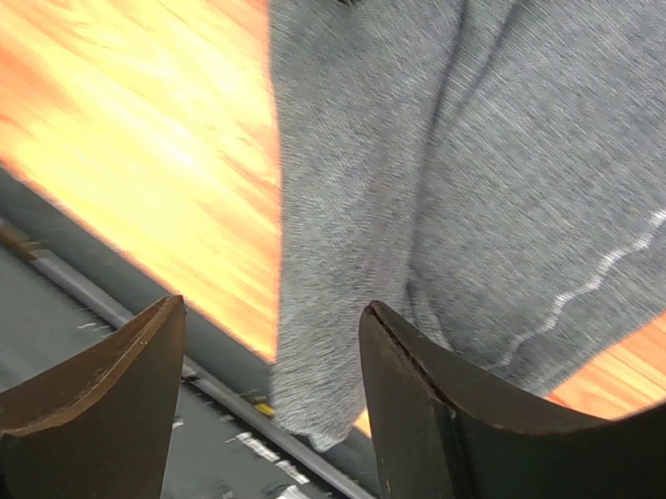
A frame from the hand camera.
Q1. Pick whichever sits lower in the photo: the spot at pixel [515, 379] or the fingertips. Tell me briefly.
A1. In the photo, the spot at pixel [515, 379] appears lower than the fingertips.

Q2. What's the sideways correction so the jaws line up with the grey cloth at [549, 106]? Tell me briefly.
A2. 10.4 centimetres right or so.

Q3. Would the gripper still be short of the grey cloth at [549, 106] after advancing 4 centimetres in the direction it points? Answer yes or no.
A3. yes

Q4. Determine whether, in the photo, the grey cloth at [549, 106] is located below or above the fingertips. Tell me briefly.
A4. The grey cloth at [549, 106] appears above the fingertips in the photo.

